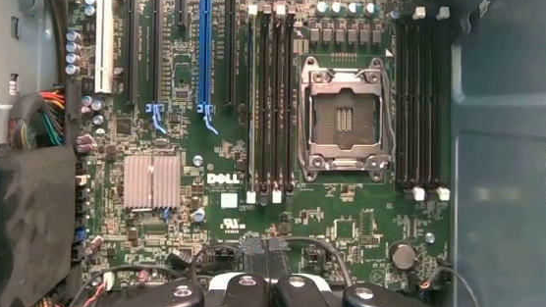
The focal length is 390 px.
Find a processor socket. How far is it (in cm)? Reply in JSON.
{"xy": [344, 118], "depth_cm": 32.4}
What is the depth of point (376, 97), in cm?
32.5
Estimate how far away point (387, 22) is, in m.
0.329
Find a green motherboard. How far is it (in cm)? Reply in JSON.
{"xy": [344, 234], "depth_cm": 32.5}
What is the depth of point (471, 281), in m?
0.297
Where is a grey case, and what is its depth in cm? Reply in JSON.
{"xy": [502, 108], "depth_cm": 26.7}
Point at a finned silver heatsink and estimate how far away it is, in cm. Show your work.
Pixel: (151, 179)
Edge pixels: (124, 181), (180, 181)
Apparent size = 180 - 124 = 56 px
True size ≈ 4.5 cm
Depth = focal length × true size / apparent size = 390 × 4.5 / 56 = 31.3 cm
